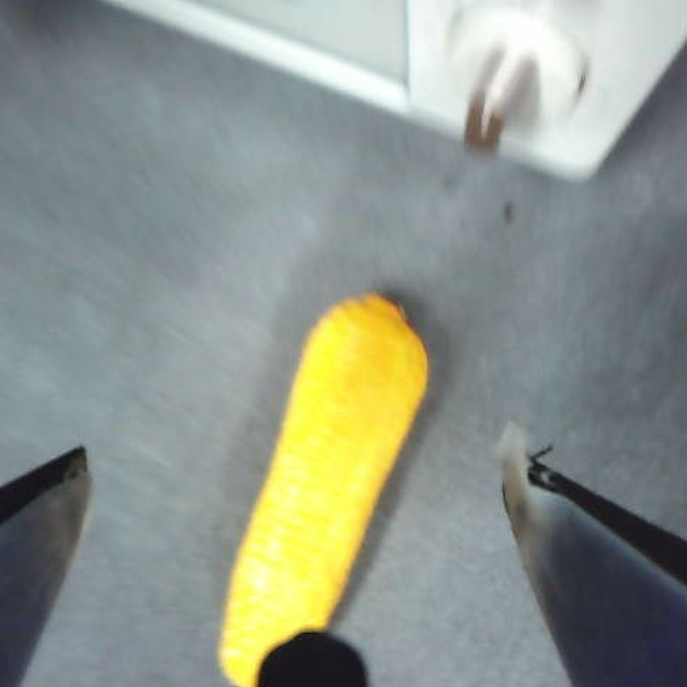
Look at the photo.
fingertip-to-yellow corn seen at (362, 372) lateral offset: right: 21mm
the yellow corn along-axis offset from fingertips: 85mm
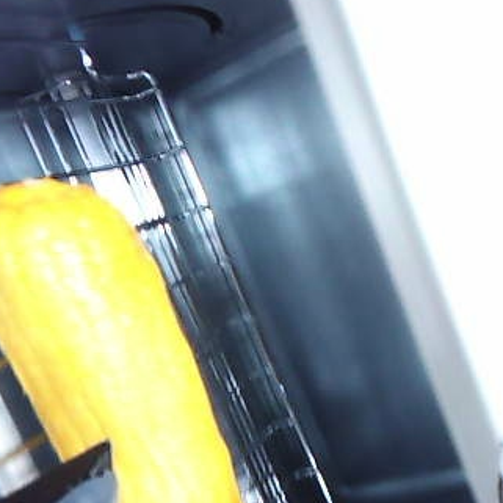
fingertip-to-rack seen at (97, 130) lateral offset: left: 97mm
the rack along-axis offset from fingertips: 216mm
